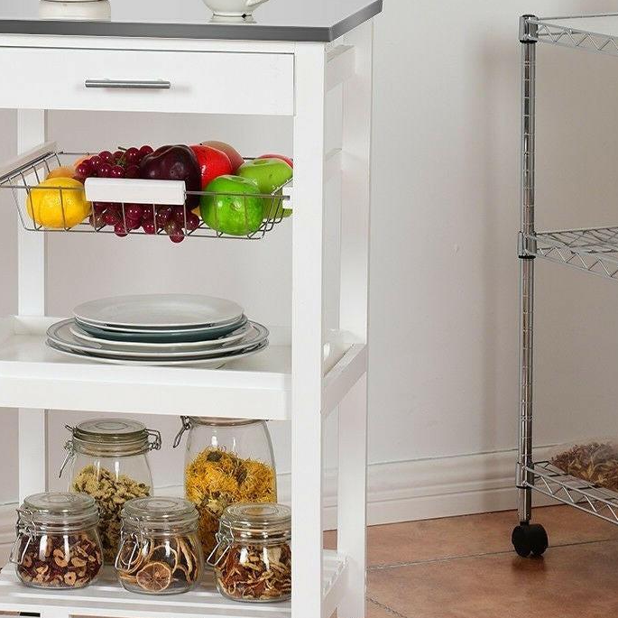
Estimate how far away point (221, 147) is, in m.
4.09
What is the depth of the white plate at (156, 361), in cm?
400.0
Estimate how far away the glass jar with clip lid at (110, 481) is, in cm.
429.6
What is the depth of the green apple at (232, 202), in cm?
392.4
